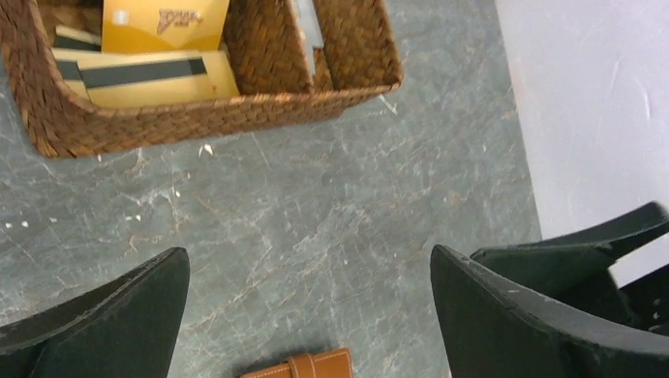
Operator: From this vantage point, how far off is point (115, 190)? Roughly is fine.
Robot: about 25 centimetres
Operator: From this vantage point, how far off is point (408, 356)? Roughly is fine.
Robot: about 42 centimetres
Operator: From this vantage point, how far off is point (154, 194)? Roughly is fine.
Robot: about 27 centimetres
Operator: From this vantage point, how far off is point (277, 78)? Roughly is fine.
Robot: about 30 centimetres
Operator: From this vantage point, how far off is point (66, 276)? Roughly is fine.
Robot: about 23 centimetres
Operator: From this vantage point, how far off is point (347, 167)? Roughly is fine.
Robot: about 40 centimetres
